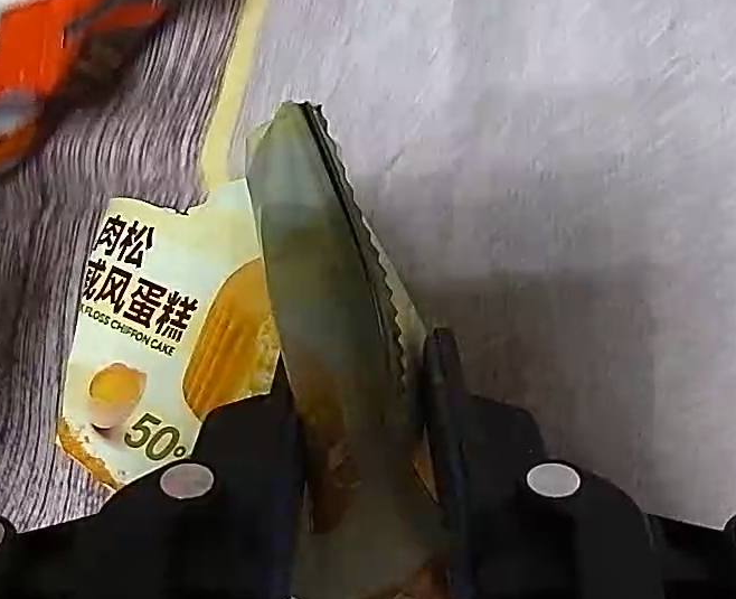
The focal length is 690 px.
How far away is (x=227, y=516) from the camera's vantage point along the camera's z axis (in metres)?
0.080

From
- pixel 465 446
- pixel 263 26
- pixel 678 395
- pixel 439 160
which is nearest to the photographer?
pixel 465 446

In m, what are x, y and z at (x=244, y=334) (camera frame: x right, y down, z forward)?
(-0.025, 0.007, 0.138)

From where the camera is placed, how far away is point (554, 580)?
71 mm

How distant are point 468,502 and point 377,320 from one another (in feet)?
0.104

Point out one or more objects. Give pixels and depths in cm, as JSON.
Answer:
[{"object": "yellow cake wrapper", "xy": [156, 331], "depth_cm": 14.8}]

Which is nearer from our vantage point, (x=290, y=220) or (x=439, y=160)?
(x=290, y=220)

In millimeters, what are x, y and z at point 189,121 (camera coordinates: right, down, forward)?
(-58, -56, 211)

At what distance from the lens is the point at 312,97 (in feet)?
0.631

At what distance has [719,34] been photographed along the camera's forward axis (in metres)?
0.146

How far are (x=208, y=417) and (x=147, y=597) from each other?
37 millimetres

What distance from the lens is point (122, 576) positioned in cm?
6.6

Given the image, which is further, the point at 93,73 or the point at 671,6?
the point at 93,73

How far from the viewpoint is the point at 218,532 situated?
0.256ft

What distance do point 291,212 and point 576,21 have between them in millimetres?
105

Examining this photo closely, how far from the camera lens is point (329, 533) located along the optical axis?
0.100m

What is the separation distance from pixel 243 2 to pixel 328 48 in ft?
0.145

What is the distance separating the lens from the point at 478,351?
16.2 cm
